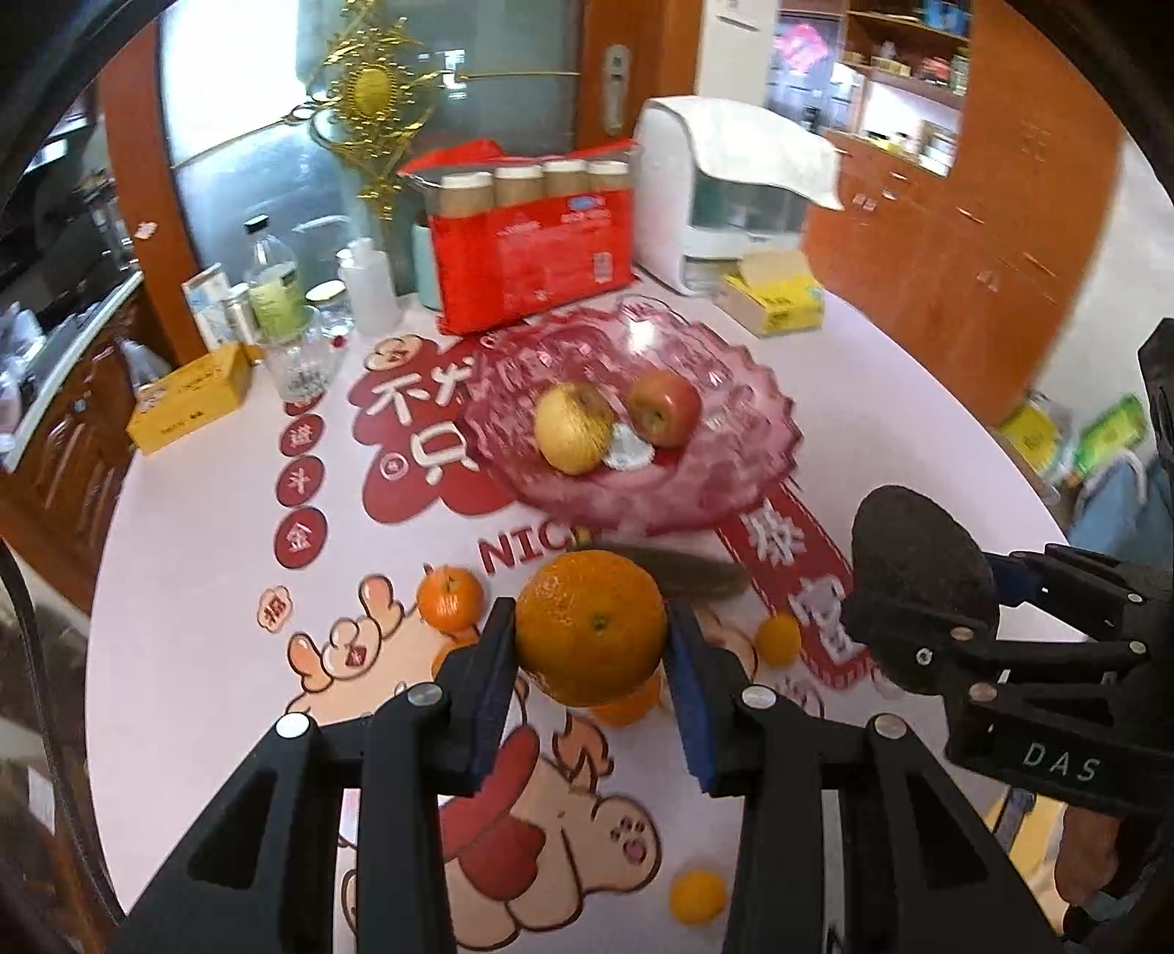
Would the avocado need a longer hook than the red apple seen at (665, 408) to pull it in to the camera?
no
If the arm swaps the places of the avocado and the yellow apple seen at (573, 428), which way does the avocado travel in the image, right or left?
left
Starting your eye at the red package in the image and moving it to the avocado, does your gaze move left or right?
right
With only the camera's flash as light, would the red apple seen at (665, 408) receive less flash light than the avocado?
yes
